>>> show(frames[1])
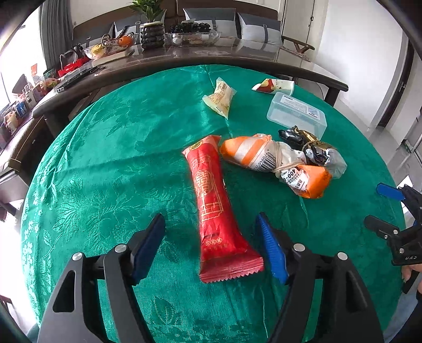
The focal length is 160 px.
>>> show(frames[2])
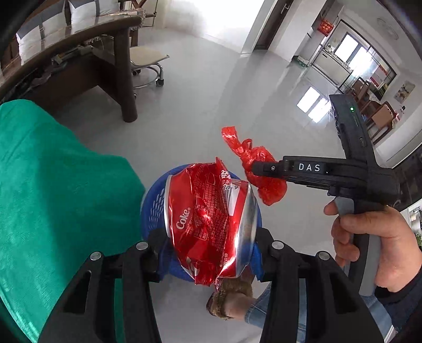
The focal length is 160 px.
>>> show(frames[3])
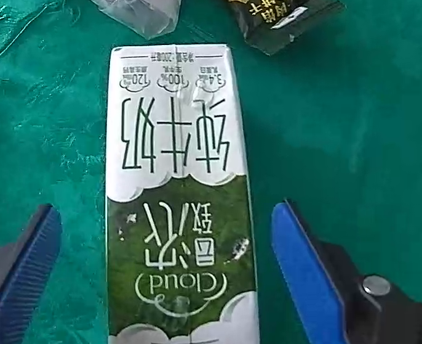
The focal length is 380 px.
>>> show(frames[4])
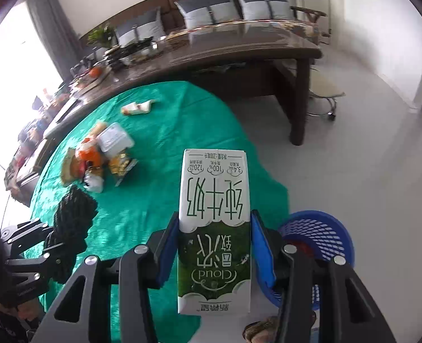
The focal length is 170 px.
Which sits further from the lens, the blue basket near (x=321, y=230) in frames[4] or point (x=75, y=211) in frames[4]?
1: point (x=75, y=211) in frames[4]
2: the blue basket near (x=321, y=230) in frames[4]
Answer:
2
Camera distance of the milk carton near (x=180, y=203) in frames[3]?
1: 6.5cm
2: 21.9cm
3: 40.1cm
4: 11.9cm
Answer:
4
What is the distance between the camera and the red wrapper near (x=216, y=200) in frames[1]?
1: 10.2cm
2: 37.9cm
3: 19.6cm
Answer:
1
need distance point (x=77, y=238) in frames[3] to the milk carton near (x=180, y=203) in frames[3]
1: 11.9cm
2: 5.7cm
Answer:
2
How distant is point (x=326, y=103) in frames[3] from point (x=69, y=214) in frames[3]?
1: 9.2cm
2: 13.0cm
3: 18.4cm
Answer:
2
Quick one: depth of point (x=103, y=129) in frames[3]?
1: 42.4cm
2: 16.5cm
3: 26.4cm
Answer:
2
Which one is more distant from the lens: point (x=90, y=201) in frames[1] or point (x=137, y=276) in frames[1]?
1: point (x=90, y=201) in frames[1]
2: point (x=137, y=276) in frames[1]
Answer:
1
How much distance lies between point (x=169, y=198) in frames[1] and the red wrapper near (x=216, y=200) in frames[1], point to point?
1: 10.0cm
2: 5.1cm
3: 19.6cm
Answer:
2
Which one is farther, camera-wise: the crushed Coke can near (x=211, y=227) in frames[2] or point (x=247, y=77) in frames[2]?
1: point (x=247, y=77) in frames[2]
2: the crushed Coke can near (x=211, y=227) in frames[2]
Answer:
1
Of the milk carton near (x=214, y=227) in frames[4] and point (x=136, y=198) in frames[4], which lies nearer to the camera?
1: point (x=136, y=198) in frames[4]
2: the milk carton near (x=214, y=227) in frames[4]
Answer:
2
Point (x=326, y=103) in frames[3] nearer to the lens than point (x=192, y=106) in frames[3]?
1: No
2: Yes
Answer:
1
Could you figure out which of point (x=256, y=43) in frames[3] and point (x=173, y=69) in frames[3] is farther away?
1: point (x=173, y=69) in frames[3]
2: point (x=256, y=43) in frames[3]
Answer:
2
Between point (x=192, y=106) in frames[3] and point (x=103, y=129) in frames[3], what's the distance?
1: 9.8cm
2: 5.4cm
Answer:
2
